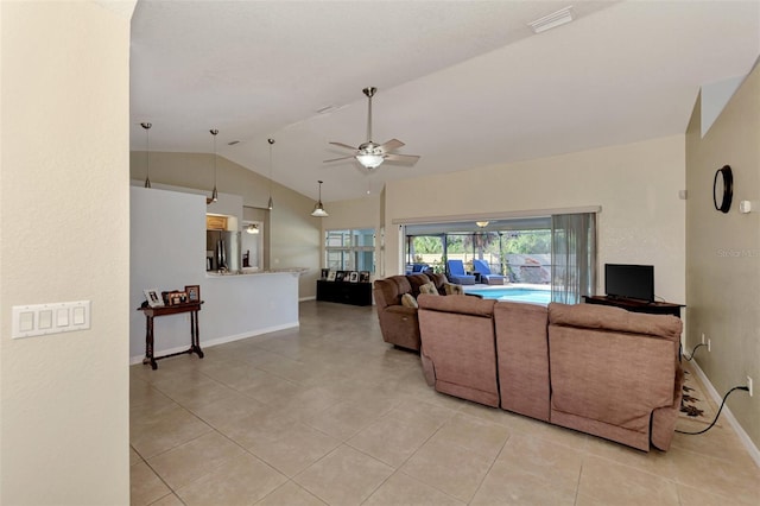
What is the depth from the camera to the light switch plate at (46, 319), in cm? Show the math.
Edges: (11, 323), (90, 316)
Physical size parallel to the image plane ≈ 31.8 cm
Apparent size = √((90 - 11)² + (323 - 316)²) = 79 px
Focal length ≈ 330 px
Depth = focal length × physical size / apparent size = 330 × 31.8 / 79 = 132.8 cm
